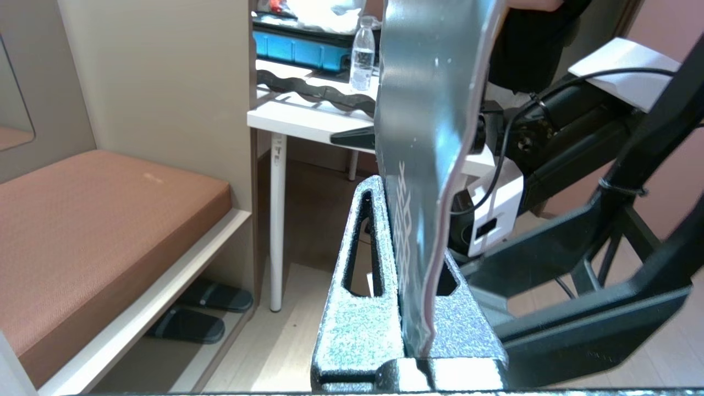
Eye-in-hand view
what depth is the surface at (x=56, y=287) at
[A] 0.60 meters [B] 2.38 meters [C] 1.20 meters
[A] 0.60 meters
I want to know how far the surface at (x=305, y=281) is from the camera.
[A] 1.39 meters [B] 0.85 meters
[A] 1.39 meters
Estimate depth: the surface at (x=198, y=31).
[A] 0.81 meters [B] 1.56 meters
[A] 0.81 meters
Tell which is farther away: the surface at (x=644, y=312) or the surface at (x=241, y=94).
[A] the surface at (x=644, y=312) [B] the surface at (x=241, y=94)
[B] the surface at (x=241, y=94)
